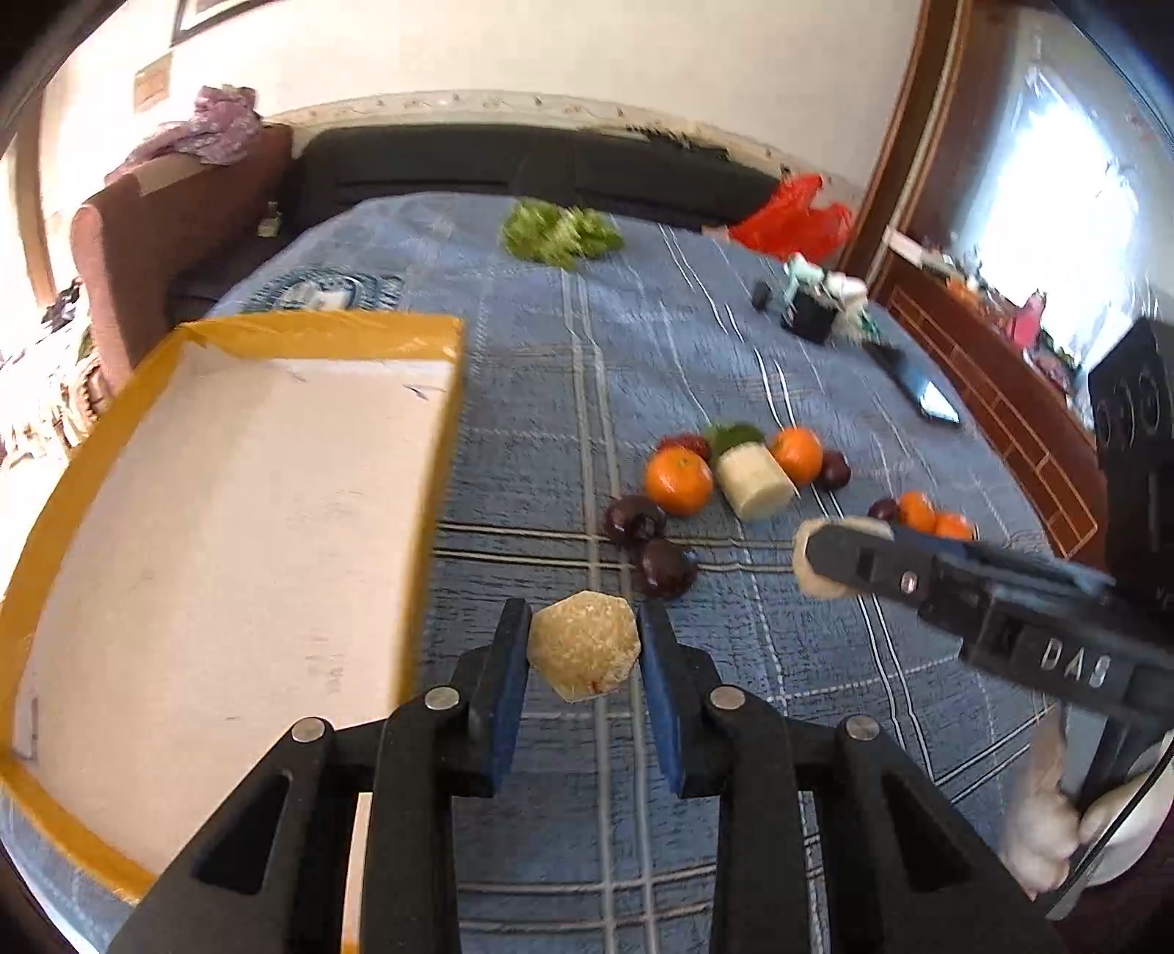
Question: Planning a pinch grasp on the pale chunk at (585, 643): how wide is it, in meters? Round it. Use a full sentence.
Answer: The real width of the pale chunk at (585, 643) is roughly 0.03 meters.

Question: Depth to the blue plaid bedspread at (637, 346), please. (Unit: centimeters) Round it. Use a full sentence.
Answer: The distance from the camera to the blue plaid bedspread at (637, 346) is 35 centimeters.

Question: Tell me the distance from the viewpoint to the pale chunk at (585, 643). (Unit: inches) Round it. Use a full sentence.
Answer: Seen from the camera, the pale chunk at (585, 643) lies at a depth of 4 inches.

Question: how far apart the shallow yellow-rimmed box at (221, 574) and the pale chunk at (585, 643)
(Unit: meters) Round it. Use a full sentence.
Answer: The distance separating the shallow yellow-rimmed box at (221, 574) and the pale chunk at (585, 643) is roughly 0.18 meters.

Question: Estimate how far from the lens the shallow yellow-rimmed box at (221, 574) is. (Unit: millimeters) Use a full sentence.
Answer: The camera is separated from the shallow yellow-rimmed box at (221, 574) by 158 millimeters.

